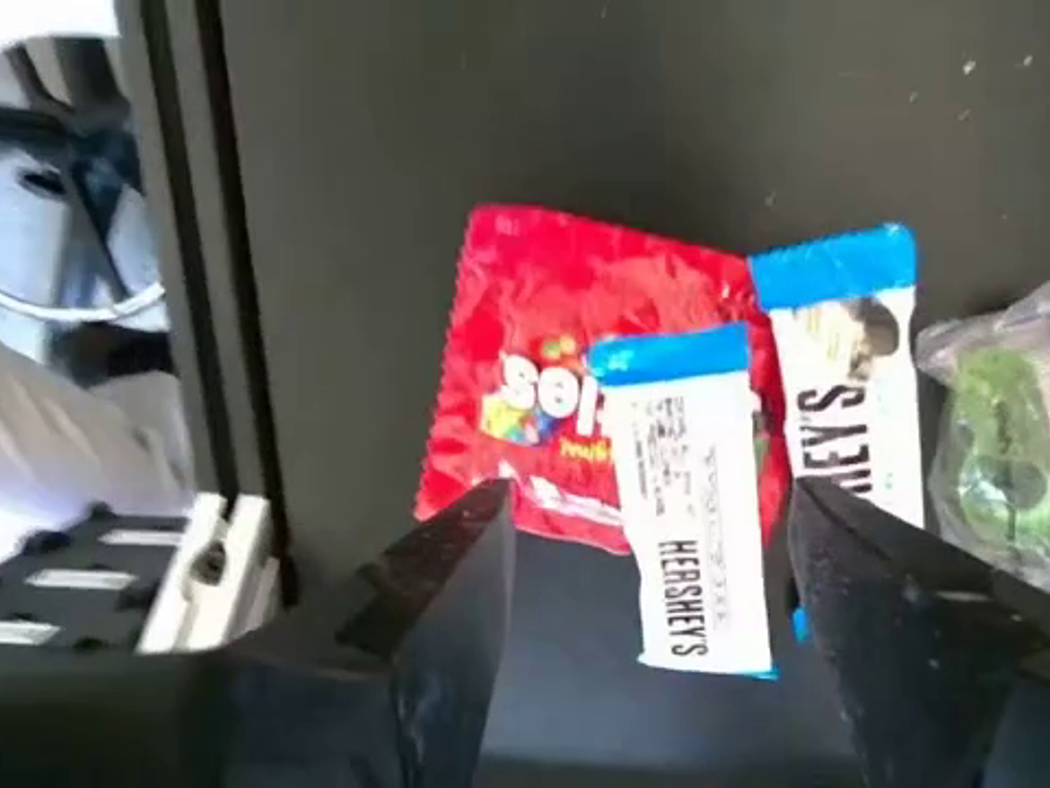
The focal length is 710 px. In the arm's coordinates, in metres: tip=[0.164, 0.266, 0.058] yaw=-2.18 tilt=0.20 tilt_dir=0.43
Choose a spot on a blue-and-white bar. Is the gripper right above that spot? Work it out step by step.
Blue-and-white bar: pixel (698, 493)
Going straight down, the gripper lands at: (680, 423)
Error right in the image ≈ 0.004 m
Error up in the image ≈ -0.017 m
Image right, in the arm's axes = (cos(yaw), sin(yaw)) = (cos(-2.18), sin(-2.18)) = (-0.572, -0.820)
Image up, in the arm's axes = (-sin(yaw), cos(yaw)) = (0.820, -0.572)
Move = error right · image right + error up · image up = 0.004 · (-0.572, -0.820) + (-0.017) · (0.820, -0.572) = (-0.016, 0.006) m
Target = tip + move = (0.164, 0.266) + (-0.016, 0.006) = (0.148, 0.272) m
Length of the move = √((-0.016)² + 0.006²) = 0.017 m
Lined up (within 0.02 m)? 0.017 < 0.02, so yes
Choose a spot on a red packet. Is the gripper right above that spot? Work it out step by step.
Red packet: pixel (563, 406)
Going straight down, the gripper lands at: (680, 423)
Error right in the image ≈ -0.026 m
Error up in the image ≈ 0.001 m
Image right, in the arm's axes = (cos(yaw), sin(yaw)) = (cos(-2.18), sin(-2.18)) = (-0.572, -0.820)
Image up, in the arm's axes = (-sin(yaw), cos(yaw)) = (0.820, -0.572)
Move = error right · image right + error up · image up = -0.026 · (-0.572, -0.820) + 0.001 · (0.820, -0.572) = (0.016, 0.021) m
Target = tip + move = (0.164, 0.266) + (0.016, 0.021) = (0.180, 0.287) m
Length of the move = √(0.016² + 0.021²) = 0.026 m
Lined up (within 0.02 m)? 0.026 ≥ 0.02, so no
